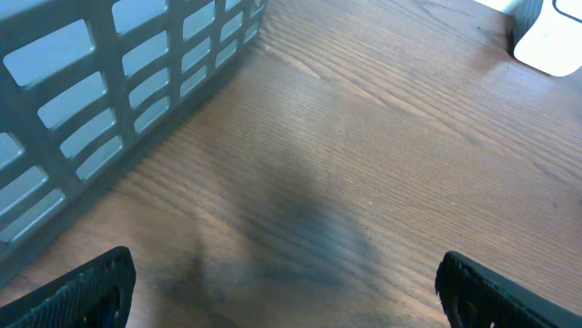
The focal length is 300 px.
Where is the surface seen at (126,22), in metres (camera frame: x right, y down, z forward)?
(-0.067, -0.057, 0.117)

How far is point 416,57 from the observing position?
354 mm

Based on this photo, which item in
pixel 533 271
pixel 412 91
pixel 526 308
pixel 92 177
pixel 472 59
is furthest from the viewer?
pixel 472 59

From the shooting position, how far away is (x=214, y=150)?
0.724ft

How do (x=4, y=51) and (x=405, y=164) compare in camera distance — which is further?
(x=405, y=164)

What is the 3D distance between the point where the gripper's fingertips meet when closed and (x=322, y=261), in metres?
0.108

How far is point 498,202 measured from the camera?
0.862ft

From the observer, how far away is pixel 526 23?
41.7 centimetres

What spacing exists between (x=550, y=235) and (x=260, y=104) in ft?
0.916

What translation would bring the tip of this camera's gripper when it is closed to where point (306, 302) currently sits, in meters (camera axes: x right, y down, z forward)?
(0.009, 0.051, 0.086)

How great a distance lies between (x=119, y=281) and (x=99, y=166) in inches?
3.76

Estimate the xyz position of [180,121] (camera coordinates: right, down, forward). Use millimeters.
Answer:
(-85, -32, 221)

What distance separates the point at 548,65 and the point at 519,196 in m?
0.251

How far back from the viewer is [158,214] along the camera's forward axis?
0.612 feet

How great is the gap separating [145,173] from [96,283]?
0.465 feet

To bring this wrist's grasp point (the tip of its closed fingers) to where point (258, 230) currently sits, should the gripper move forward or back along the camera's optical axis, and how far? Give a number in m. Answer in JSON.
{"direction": "forward", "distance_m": 0.102}

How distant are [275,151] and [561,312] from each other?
0.190m

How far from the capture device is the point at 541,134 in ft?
1.093

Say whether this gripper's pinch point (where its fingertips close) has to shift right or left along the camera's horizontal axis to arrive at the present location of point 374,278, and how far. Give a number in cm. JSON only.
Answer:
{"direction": "right", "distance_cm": 5.6}

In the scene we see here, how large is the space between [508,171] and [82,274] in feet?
1.121

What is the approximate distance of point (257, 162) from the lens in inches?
8.83

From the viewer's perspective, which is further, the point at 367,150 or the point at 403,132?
the point at 403,132

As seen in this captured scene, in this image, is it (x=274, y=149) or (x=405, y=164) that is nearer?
(x=274, y=149)

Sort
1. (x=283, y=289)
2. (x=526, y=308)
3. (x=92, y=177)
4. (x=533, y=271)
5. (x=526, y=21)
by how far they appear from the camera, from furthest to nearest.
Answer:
(x=526, y=21)
(x=533, y=271)
(x=283, y=289)
(x=92, y=177)
(x=526, y=308)

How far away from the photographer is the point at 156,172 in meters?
0.201

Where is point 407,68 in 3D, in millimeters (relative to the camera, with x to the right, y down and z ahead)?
(132, -110, 338)

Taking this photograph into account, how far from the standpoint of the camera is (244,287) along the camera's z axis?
177mm
